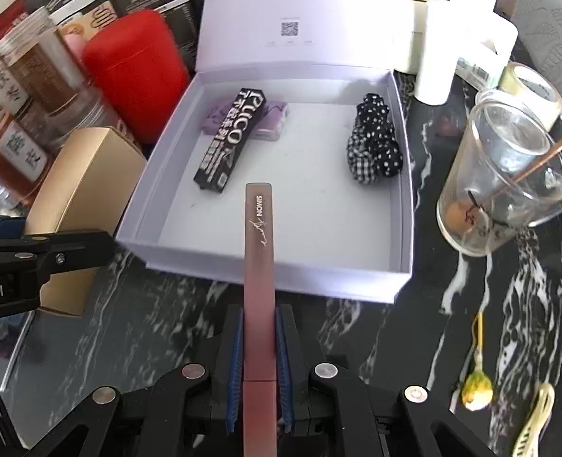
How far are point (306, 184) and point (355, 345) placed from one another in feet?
0.497

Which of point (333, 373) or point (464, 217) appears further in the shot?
point (464, 217)

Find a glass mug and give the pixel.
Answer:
(499, 187)

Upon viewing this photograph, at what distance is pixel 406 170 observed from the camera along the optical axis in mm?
212

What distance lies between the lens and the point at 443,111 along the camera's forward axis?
0.307 metres

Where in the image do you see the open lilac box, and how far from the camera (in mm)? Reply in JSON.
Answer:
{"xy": [329, 220], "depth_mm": 255}

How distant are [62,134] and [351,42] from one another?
1.011ft

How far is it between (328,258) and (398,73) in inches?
11.41

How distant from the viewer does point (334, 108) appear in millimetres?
317

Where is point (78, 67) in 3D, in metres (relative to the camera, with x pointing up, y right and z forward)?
(0.160, -0.192, 0.203)

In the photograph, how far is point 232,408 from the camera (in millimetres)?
64

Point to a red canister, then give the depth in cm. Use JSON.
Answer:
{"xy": [134, 75], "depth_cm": 24.5}

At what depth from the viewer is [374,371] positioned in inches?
7.72

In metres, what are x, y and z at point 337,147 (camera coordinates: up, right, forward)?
(0.083, 0.059, 0.290)

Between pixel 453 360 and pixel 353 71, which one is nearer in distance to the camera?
pixel 453 360

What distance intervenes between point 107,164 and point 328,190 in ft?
0.629

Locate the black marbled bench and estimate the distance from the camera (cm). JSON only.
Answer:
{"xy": [504, 292], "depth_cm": 20.3}

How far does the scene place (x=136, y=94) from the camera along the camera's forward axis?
0.264 meters

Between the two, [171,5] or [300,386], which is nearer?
[300,386]

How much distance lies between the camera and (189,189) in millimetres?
292

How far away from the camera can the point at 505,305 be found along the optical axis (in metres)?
0.198
